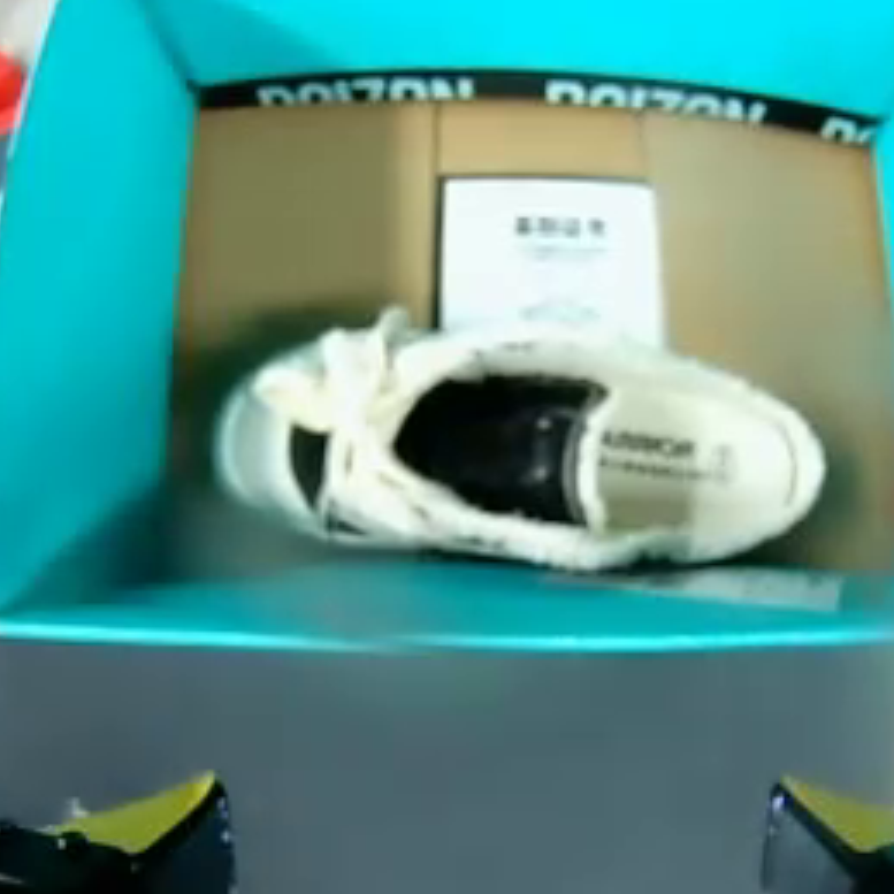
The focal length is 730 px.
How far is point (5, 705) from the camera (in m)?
0.346
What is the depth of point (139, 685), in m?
0.347
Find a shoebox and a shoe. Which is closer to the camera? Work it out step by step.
Shoebox: at (246, 136), depth ≈ 33.7 cm
Shoe: at (560, 447), depth ≈ 26.3 cm
Compare the depths: 26.3 < 33.7
Closer to the camera: shoe
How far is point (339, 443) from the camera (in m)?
0.269
